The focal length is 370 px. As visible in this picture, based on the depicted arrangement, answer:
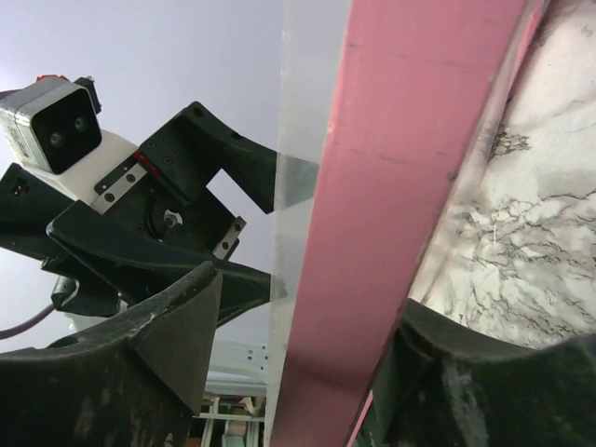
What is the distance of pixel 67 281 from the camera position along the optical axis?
0.32m

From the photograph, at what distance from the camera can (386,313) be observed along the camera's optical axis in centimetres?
7.7

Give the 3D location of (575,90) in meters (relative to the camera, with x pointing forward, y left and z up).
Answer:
(0.249, -0.190, 0.094)

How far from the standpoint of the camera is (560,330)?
241 mm

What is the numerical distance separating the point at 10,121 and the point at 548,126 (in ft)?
1.15

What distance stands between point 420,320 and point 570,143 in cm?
24.0

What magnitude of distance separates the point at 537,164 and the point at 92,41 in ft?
2.79

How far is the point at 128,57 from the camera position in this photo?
77.8cm

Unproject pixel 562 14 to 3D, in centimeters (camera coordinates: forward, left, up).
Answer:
(26.9, -19.5, 15.8)

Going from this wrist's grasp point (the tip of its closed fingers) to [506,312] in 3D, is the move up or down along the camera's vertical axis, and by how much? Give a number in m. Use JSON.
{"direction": "down", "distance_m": 0.051}

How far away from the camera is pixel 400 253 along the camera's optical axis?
2.75 inches

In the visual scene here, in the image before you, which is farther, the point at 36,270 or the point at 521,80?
the point at 36,270

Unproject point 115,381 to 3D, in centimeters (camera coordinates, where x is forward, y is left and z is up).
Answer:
(6.5, 3.4, -2.8)

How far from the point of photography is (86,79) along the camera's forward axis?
0.22 m

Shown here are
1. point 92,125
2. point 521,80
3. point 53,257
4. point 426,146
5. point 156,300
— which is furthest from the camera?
point 521,80

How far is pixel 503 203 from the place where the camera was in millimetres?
313

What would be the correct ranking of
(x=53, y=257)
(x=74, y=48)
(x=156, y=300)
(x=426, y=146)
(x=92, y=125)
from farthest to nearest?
1. (x=74, y=48)
2. (x=53, y=257)
3. (x=92, y=125)
4. (x=156, y=300)
5. (x=426, y=146)

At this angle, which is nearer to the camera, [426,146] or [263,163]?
[426,146]

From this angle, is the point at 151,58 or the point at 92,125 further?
the point at 151,58

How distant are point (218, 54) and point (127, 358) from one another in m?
0.84

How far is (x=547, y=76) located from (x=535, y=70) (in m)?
0.02

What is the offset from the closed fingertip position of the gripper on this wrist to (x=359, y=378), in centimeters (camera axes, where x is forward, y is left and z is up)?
(-6.1, -2.0, -1.8)

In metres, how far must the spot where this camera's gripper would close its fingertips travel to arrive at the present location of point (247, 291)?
0.05

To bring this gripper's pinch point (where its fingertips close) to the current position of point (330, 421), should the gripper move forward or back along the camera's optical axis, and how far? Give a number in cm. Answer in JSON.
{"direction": "back", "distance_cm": 4.9}

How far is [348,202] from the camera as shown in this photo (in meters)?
0.07

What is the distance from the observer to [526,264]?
27.8cm

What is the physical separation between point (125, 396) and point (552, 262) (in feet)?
0.92
